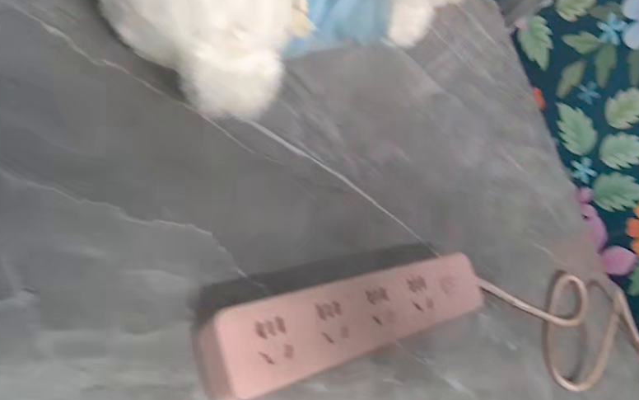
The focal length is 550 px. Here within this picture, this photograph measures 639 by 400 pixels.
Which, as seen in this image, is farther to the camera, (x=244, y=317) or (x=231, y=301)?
(x=231, y=301)

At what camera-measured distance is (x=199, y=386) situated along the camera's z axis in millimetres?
302

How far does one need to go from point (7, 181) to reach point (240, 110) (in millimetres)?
116

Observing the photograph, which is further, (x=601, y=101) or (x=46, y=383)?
(x=601, y=101)

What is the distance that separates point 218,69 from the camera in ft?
1.06

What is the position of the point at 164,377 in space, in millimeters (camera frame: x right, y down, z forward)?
(-73, 83, 295)

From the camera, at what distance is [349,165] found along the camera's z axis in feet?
1.43

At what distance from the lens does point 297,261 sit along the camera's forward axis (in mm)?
371

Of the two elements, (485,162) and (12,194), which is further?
(485,162)

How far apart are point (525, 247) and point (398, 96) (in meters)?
0.20

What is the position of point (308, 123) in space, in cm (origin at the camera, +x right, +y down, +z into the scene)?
(-0.5, -5.4, 42.7)

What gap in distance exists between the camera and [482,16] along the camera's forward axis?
714mm

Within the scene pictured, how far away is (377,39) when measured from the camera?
14.24 inches

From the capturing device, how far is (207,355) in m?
0.30

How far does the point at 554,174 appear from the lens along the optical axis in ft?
2.14

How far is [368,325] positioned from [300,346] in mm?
52

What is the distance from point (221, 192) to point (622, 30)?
0.60 meters
